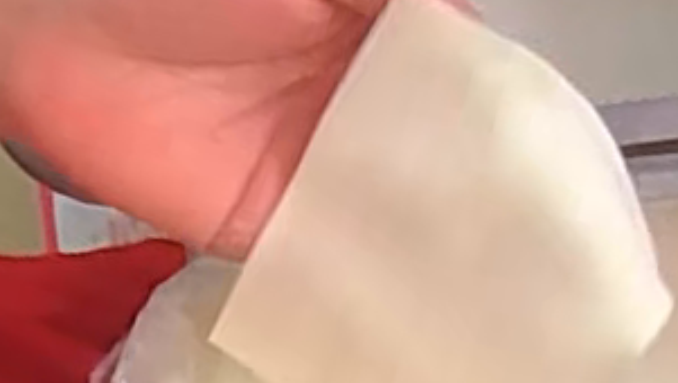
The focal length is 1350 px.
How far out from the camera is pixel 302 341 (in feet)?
0.994

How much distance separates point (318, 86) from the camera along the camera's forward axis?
31.6cm

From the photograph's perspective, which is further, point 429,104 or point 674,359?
point 674,359

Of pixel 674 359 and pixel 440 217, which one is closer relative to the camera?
pixel 440 217

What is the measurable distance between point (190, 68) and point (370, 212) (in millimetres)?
53

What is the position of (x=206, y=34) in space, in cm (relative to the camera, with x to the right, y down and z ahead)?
(-3.0, -3.5, 30.1)

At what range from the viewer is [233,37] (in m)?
0.301

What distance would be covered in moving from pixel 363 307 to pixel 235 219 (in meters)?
0.036

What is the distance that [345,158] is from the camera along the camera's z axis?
0.980 feet

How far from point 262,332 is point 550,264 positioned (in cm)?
7.1

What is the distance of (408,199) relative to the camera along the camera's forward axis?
0.961 feet

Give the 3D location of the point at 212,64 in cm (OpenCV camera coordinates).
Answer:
(-2.9, -2.9, 30.6)

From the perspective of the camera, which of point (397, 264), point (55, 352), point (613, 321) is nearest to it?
point (613, 321)

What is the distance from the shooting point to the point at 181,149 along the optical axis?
0.999 feet

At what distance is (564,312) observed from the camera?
0.270 meters

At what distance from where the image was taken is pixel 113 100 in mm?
300

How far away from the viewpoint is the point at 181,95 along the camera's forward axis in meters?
0.304

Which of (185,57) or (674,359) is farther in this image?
(674,359)

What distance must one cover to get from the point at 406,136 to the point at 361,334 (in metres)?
0.044

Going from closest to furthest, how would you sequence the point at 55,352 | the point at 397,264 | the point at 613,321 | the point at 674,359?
the point at 613,321 < the point at 397,264 < the point at 674,359 < the point at 55,352

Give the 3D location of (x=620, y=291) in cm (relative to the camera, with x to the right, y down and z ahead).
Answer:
(5.5, 2.0, 26.6)

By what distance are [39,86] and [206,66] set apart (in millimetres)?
38

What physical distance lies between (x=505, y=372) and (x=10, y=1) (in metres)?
0.137
